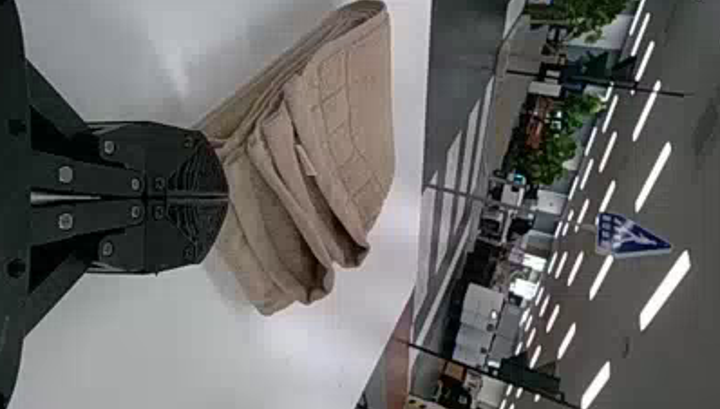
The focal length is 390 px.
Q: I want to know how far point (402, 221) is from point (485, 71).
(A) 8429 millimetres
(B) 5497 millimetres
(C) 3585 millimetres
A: (B)
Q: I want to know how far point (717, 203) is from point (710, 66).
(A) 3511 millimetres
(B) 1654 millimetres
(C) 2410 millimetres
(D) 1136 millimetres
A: (C)
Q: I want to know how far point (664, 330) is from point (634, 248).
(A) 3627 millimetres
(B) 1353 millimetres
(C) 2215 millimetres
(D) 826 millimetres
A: (C)
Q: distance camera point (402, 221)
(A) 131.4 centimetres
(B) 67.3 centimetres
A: (B)
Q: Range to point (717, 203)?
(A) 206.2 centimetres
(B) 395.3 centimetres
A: (B)
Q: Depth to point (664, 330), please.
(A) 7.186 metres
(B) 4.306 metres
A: (B)
